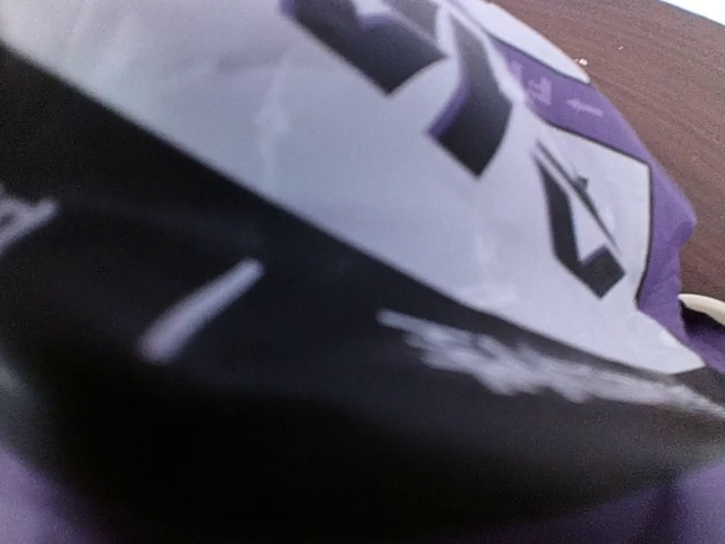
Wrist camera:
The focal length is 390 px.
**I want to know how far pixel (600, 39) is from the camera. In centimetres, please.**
26.9 cm

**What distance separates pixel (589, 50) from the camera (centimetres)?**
26.7 cm

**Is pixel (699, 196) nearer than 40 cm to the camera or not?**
Yes

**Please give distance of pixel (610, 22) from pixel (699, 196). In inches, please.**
8.4 in

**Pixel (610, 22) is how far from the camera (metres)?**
0.274 m

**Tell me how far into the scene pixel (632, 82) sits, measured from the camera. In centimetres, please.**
24.0 cm

